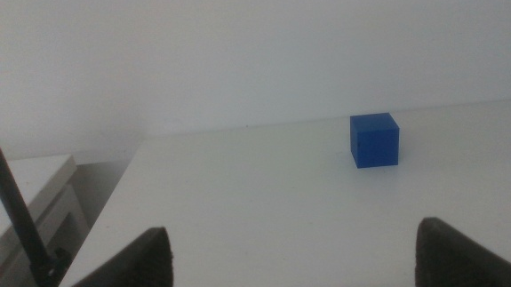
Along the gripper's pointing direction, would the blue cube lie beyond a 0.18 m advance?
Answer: yes
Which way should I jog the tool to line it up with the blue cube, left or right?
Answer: right
